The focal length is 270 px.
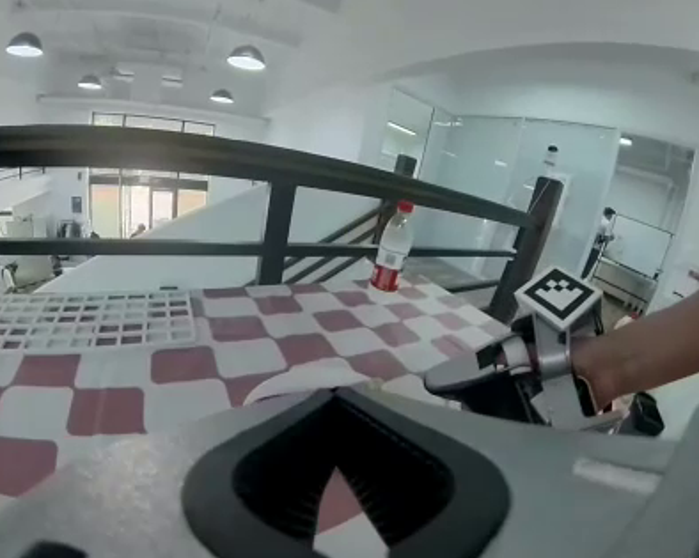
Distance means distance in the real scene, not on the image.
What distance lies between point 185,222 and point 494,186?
4.065 m

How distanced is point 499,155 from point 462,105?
1093 millimetres

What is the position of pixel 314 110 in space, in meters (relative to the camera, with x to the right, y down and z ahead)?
(-0.588, -3.050, 4.304)

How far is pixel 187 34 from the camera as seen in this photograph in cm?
334.0

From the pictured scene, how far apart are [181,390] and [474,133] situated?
193.77 inches

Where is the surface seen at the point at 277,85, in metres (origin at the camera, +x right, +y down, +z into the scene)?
(-1.529, -4.275, 4.958)

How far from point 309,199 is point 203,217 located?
3.021ft

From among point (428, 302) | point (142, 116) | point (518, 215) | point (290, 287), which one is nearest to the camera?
point (290, 287)

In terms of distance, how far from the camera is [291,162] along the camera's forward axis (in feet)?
1.842

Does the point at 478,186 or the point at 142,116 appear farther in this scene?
the point at 142,116

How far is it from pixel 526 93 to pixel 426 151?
1824mm

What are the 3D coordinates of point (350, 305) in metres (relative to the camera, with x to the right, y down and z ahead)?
(0.002, 0.058, 0.581)

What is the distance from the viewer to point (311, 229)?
2.384 metres

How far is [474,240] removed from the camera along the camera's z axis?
4124mm

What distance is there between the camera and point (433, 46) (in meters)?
1.992

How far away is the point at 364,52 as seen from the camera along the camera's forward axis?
2.768 m

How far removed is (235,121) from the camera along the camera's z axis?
18.417 feet

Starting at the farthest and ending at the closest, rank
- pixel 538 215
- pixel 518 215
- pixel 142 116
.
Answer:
pixel 142 116, pixel 538 215, pixel 518 215

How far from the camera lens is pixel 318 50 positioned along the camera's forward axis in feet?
11.880

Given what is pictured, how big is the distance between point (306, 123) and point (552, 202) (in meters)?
4.504

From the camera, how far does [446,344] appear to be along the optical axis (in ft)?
1.703

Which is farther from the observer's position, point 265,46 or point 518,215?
point 265,46

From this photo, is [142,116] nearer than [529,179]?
No
